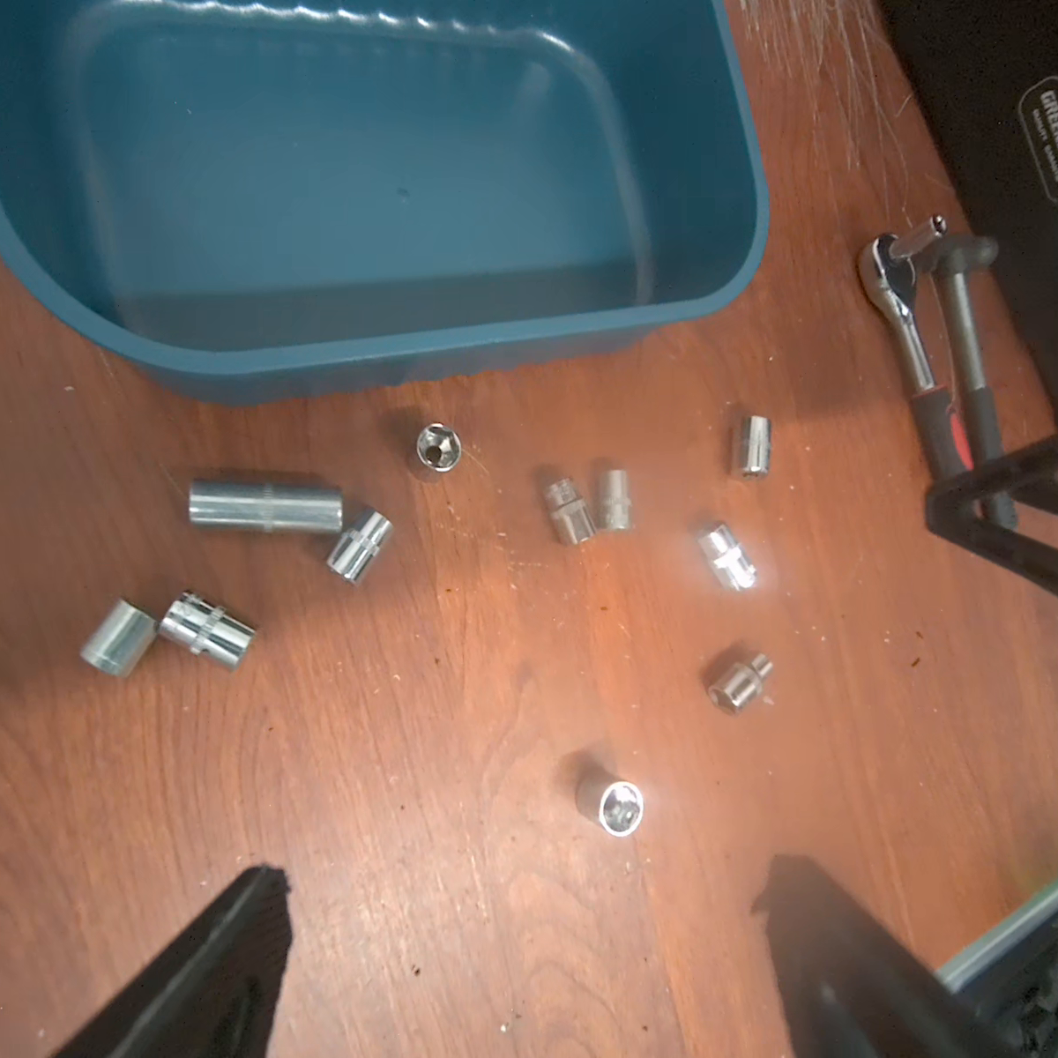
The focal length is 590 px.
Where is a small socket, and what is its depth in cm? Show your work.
Position in the image: (566, 504)
Edge pixels: (557, 481), (582, 543)
Size in pixels = √((582 − 557)² + (543 − 481)²) = 67 px
Real size ≈ 2.6 cm
Distance = focal length × real size ÷ size in pixels = 590 × 2.6 ÷ 67 = 22.9 cm
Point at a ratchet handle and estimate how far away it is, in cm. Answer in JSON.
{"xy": [930, 406], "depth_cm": 33.1}
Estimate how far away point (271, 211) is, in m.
0.22
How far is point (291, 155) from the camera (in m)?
0.23
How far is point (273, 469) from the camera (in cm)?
21.9
